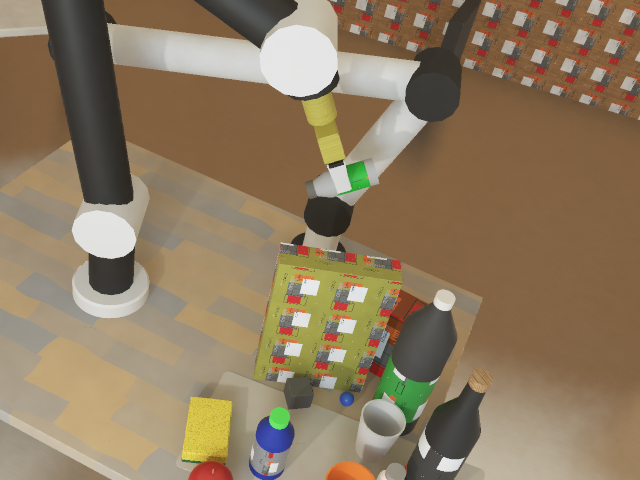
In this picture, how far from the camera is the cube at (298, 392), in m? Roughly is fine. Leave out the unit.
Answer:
1.3
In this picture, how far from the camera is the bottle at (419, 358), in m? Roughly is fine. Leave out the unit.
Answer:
1.1
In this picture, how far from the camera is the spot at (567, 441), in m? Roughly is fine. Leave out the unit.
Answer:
2.2
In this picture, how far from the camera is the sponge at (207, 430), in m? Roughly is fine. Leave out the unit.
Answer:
1.2
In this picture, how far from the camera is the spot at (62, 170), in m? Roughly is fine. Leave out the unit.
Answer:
1.6
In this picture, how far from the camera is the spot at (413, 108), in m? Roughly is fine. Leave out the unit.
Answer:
1.2
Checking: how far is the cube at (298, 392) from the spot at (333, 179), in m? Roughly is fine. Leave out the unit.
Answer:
0.4
